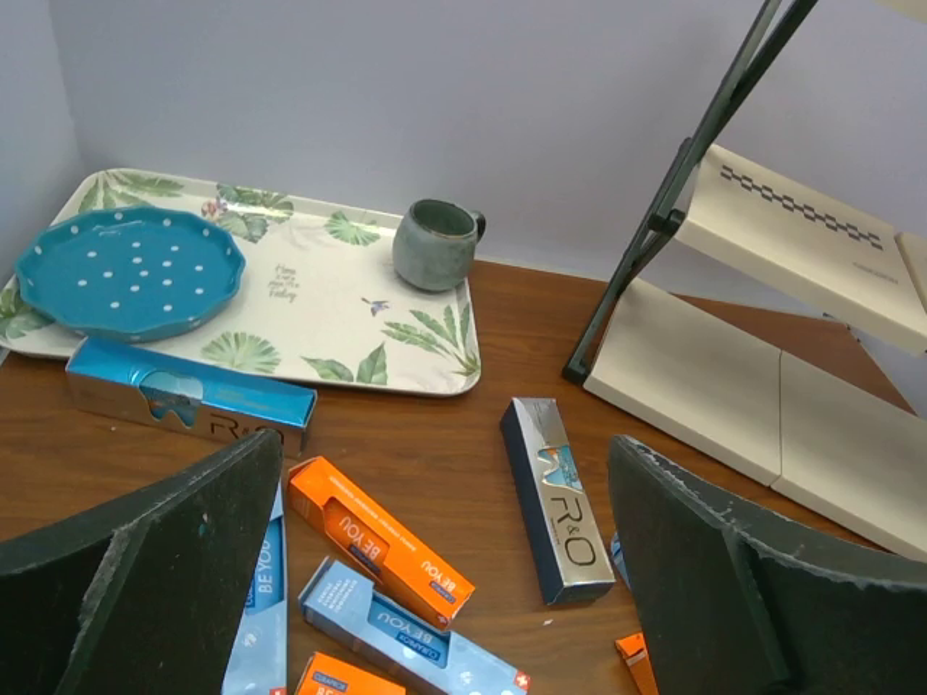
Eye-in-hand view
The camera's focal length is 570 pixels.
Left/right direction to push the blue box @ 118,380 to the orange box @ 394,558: right.
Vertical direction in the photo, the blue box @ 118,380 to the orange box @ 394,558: down.
